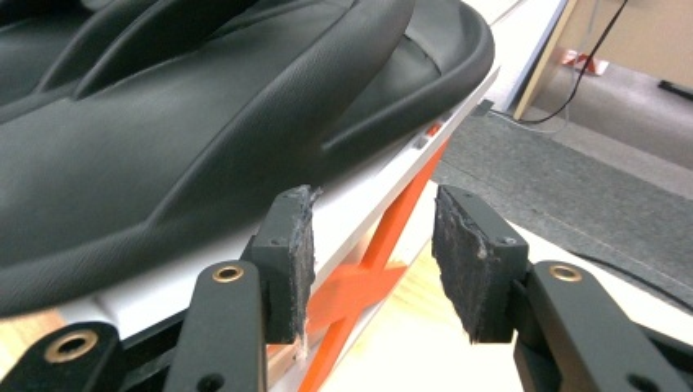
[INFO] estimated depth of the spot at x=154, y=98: 6.0 inches
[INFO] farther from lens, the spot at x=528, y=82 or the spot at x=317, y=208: The spot at x=528, y=82
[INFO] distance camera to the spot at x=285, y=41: 7.4 inches
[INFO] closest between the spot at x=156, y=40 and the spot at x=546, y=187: The spot at x=156, y=40
